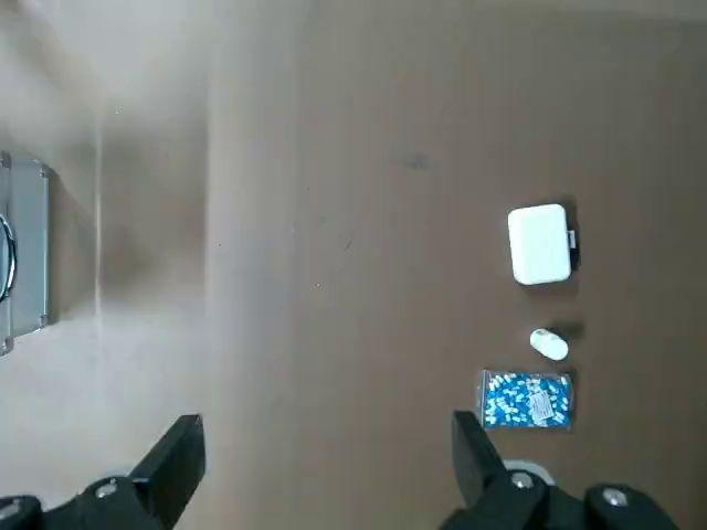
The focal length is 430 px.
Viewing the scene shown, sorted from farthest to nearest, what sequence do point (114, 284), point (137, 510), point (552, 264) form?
point (114, 284) → point (552, 264) → point (137, 510)

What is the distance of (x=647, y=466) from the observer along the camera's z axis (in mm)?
656

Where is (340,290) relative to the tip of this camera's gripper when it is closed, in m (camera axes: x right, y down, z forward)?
(-0.012, -0.019, 0.482)

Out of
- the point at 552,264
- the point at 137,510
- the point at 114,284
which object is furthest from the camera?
the point at 114,284

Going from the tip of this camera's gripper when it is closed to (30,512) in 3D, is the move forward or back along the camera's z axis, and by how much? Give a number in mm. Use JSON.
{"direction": "back", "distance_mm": 64}

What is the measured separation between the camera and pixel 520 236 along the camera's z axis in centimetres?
60.2

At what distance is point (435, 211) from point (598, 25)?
34.9 cm

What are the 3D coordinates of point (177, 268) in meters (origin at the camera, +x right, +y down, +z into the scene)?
(-0.266, 0.003, 0.638)

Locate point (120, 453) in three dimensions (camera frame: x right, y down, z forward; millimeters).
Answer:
(-365, 291, 662)

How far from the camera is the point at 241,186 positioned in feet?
2.057

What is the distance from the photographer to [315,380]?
0.649 metres

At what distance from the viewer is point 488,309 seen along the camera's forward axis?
0.639 metres

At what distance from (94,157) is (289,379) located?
0.439m

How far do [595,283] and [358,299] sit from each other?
355mm

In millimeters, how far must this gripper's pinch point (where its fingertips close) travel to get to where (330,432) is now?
539

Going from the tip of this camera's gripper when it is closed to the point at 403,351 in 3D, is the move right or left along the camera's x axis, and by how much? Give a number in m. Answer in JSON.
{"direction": "right", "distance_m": 0.082}

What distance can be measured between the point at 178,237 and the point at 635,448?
76.7 centimetres

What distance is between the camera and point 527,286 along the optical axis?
63.6 cm

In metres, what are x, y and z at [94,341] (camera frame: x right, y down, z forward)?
(-0.398, 0.115, 0.649)

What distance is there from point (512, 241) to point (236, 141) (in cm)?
42.5

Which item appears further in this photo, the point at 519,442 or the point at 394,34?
the point at 519,442

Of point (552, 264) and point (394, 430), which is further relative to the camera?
point (394, 430)

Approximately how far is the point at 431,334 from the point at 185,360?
1.233 ft

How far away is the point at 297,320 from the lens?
0.642 m

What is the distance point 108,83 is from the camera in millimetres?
617

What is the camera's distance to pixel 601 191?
623 mm

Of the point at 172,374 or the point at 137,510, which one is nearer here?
the point at 137,510
